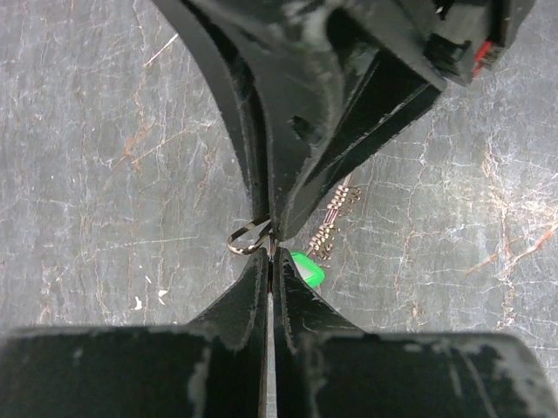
Operator: Compare the spot at pixel (311, 95) with the spot at pixel (408, 78): which one is closer to the camera?
Robot: The spot at pixel (311, 95).
Operator: Of the spot at pixel (345, 37) and the spot at pixel (311, 313), which sits deeper in the scene?
Robot: The spot at pixel (311, 313).
Operator: Which one's nearer, the spot at pixel (175, 207) or the spot at pixel (309, 105)?
Robot: The spot at pixel (309, 105).
Operator: Check: the spot at pixel (431, 118) nearer than 16 centimeters to camera? Return a boolean.
Robot: False
